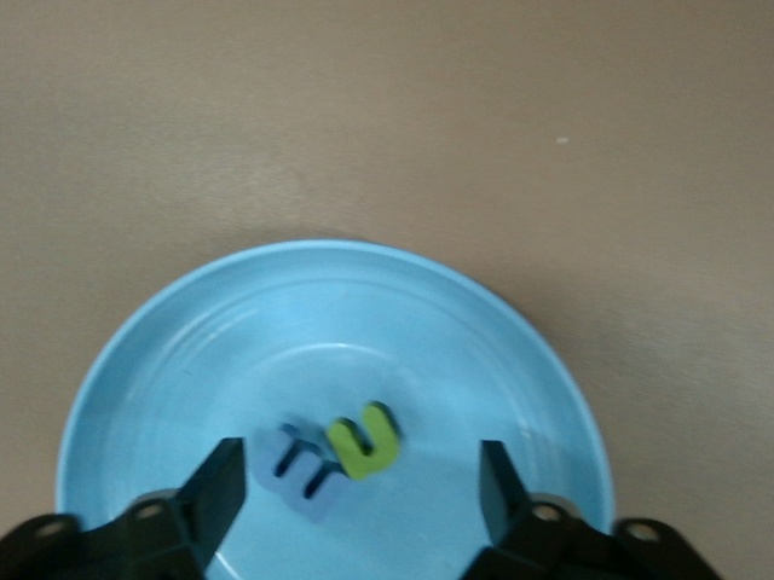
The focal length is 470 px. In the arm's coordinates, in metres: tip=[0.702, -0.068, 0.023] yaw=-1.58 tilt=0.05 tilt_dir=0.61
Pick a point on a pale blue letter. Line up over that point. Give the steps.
Pale blue letter: pixel (293, 464)
Spot straight below the gripper: (365, 456)
Error right in the picture ≈ -0.029 m
Error up in the picture ≈ -0.004 m
Picture right, in the arm's axes = (cos(yaw), sin(yaw)) = (cos(-1.58), sin(-1.58)) = (-0.009, -1.000)
Picture up, in the arm's axes = (-sin(yaw), cos(yaw)) = (1.000, -0.009)
Move = error right × picture right + error up × picture up = -0.029 × (-0.009, -1.000) + (-0.004) × (1.000, -0.009) = (-0.004, 0.029) m
Goal = tip + move = (0.702, -0.068) + (-0.004, 0.029) = (0.698, -0.039) m
Length of the move = √((-0.004)² + 0.029²) = 0.029 m
Lined up already (within 0.02 m)? 0.029 ≥ 0.02, so no
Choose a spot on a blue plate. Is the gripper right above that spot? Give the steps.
Blue plate: pixel (159, 364)
Spot straight below the gripper: (365, 456)
Error right in the picture ≈ -0.077 m
Error up in the picture ≈ 0.036 m
Picture right, in the arm's axes = (cos(yaw), sin(yaw)) = (cos(-1.58), sin(-1.58)) = (-0.009, -1.000)
Picture up, in the arm's axes = (-sin(yaw), cos(yaw)) = (1.000, -0.009)
Move = error right × picture right + error up × picture up = -0.077 × (-0.009, -1.000) + 0.036 × (1.000, -0.009) = (0.037, 0.077) m
Goal = tip + move = (0.702, -0.068) + (0.037, 0.077) = (0.739, 0.009) m
Length of the move = √(0.037² + 0.077²) = 0.085 m
Lined up (within 0.02 m)? 0.085 ≥ 0.02, so no
